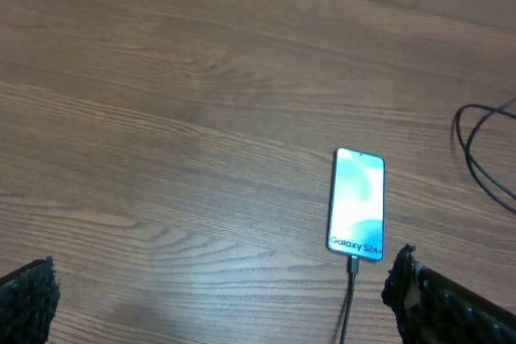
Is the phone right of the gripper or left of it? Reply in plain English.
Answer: The phone lies to the gripper's right.
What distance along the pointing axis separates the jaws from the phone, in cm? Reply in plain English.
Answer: The forward distance from the fingertips along the gripper's pointing direction to the phone is 31.9 centimetres.
